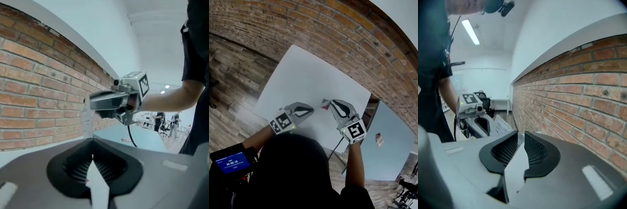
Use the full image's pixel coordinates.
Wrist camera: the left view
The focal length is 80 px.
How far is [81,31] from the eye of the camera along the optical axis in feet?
0.999

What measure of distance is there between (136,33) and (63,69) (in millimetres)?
2435

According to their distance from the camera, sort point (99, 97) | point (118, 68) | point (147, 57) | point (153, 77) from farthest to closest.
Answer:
1. point (153, 77)
2. point (147, 57)
3. point (118, 68)
4. point (99, 97)

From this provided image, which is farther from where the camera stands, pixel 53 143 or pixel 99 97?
pixel 53 143

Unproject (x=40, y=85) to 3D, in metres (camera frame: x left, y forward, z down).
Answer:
(0.327, 0.319, -0.096)

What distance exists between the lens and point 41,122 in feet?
1.171

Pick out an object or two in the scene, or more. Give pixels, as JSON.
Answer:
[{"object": "small white packet", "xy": [98, 187]}]

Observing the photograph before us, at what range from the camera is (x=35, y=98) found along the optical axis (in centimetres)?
30.7

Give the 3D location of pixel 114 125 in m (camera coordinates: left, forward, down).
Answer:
(-0.177, 1.366, 0.374)

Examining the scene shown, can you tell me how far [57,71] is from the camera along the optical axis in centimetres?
38.7

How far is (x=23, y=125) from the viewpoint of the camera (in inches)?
10.42

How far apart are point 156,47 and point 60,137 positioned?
10.596 feet

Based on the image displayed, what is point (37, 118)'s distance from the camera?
13.05 inches

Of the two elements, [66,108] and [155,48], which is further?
[155,48]

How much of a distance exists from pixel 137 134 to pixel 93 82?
3.222 ft

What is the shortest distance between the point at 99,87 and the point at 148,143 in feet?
2.816

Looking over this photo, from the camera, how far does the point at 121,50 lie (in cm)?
81.5

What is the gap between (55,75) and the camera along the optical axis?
1.253ft
